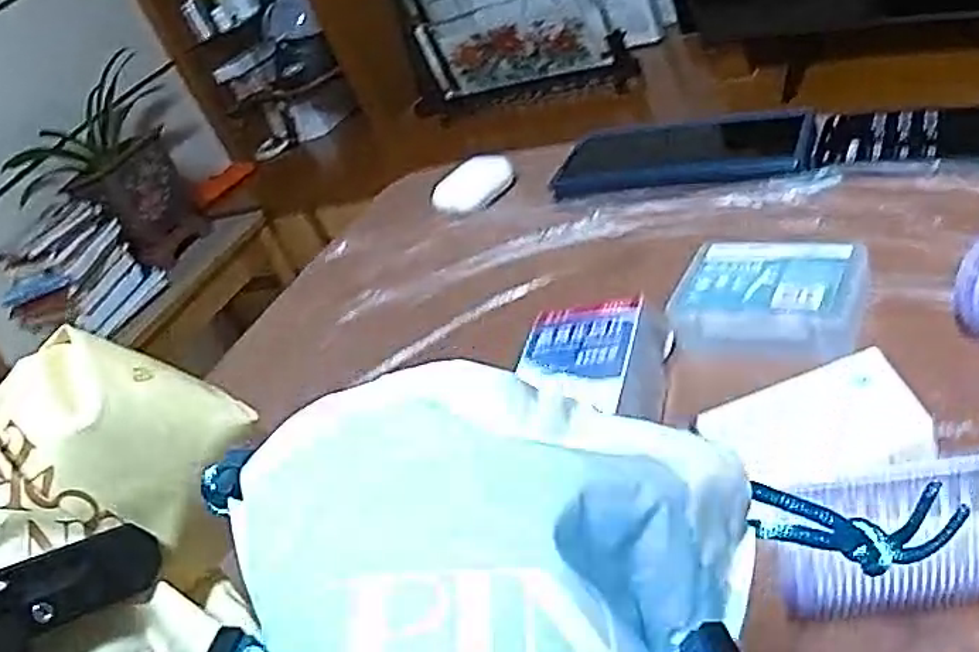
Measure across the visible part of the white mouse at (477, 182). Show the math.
Actual span ~ 6.1 cm
Edges: (436, 209), (510, 162)
Span in the image = sqrt((510 - 436)**2 + (209 - 162)**2) = 88 px
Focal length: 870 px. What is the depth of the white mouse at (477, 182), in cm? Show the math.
Depth = focal length * actual span / span in the image = 870 * 6.1 / 88 = 60.3 cm
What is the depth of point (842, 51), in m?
1.291
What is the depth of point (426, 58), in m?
1.693
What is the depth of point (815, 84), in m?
1.240
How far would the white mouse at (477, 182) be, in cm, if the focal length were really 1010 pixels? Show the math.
Depth = focal length * actual span / span in the image = 1010 * 6.1 / 88 = 70.0 cm
